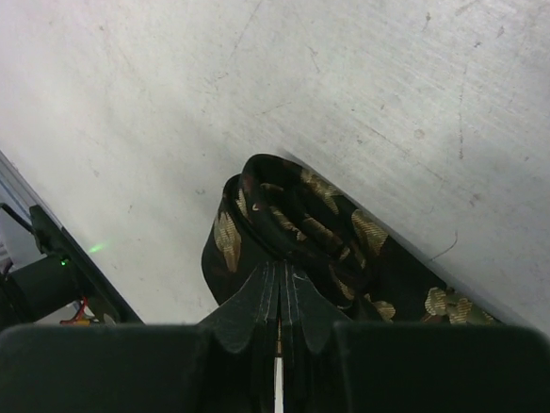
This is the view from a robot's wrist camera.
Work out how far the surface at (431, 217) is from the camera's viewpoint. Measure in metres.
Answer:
Approximately 0.145 m
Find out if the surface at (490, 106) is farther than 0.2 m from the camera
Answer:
No
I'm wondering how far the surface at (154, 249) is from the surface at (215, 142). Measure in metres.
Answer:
Approximately 0.137 m
